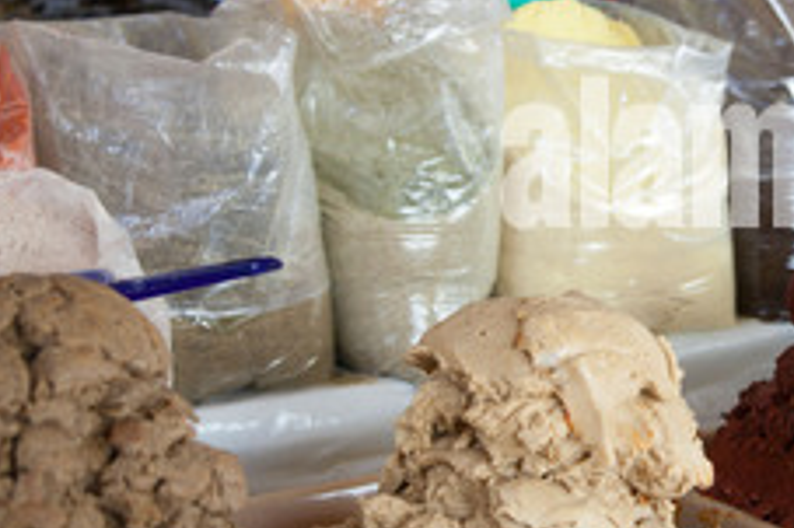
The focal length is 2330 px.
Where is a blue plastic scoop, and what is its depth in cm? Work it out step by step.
Location: (187, 277)
Edge pixels: (78, 274), (281, 264)
Span in the image = sqrt((281 - 78)**2 + (274 - 264)**2) = 203 px
True span ~ 14.9 cm
Depth = focal length * true span / span in the image = 2330 * 14.9 / 203 = 171.0 cm
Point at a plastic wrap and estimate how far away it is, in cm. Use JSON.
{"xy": [397, 148], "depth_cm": 228.3}
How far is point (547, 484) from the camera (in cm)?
167.8
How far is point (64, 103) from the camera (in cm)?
214.4
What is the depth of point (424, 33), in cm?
226.6
